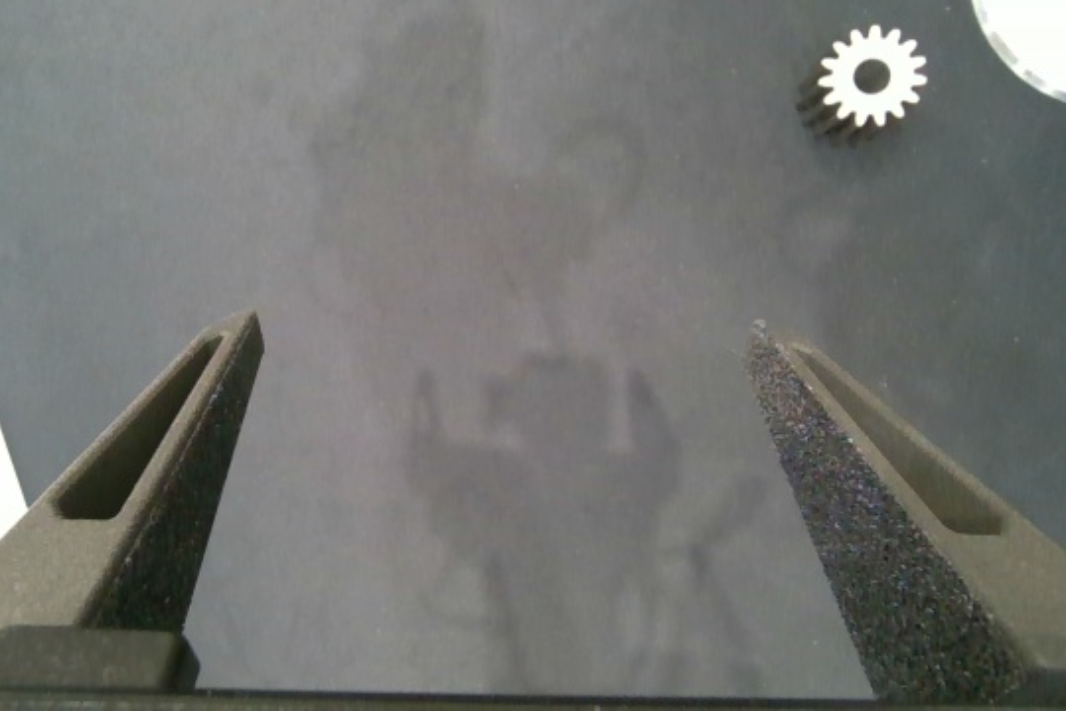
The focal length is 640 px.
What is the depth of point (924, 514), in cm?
7.9
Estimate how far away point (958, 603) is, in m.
0.070
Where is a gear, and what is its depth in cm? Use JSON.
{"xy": [859, 91], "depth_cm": 28.2}
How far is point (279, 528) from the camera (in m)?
0.334
